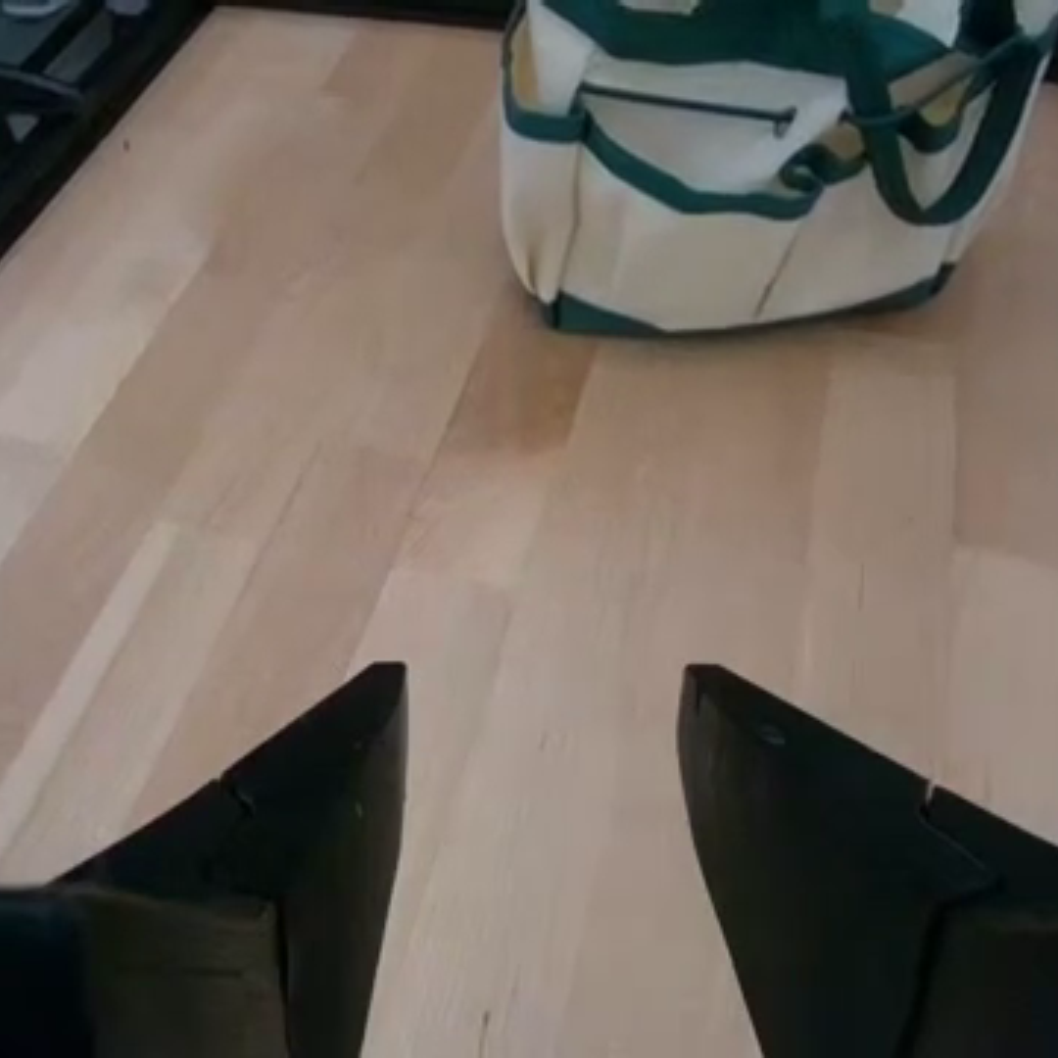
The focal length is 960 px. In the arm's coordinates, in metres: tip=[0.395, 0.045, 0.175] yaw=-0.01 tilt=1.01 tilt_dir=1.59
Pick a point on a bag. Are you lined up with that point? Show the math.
Bag: at (739, 148)
Spot straight below the gripper: (522, 1028)
Error right in the image: about 0.080 m
Error up in the image: about 0.241 m
Image right, in the arm's axes = (cos(yaw), sin(yaw)) = (cos(-0.01), sin(-0.01)) = (1.000, -0.010)
Image up, in the arm's axes = (-sin(yaw), cos(yaw)) = (0.010, 1.000)
Move = error right * image right + error up * image up = 0.080 * (1.000, -0.010) + 0.241 * (0.010, 1.000) = (0.082, 0.240) m
New position = tip + move = (0.395, 0.045) + (0.082, 0.240) = (0.477, 0.285) m
Length of the move = sqrt(0.082^2 + 0.240^2) = 0.254 m
Lined up (within 0.02 m)? 0.254 >= 0.02, so no
